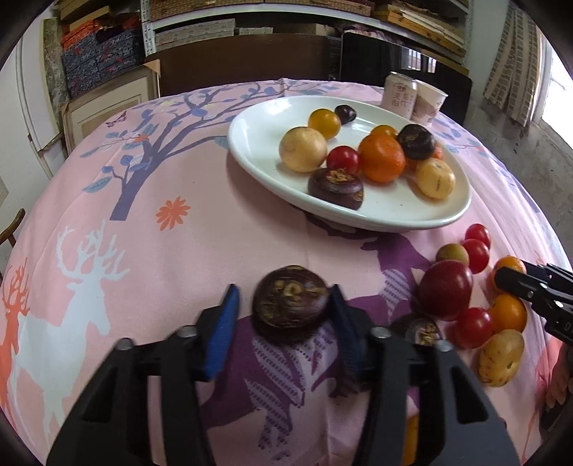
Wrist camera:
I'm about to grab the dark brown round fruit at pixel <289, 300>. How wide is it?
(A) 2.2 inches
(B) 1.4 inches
B
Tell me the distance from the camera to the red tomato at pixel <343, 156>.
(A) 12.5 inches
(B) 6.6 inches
B
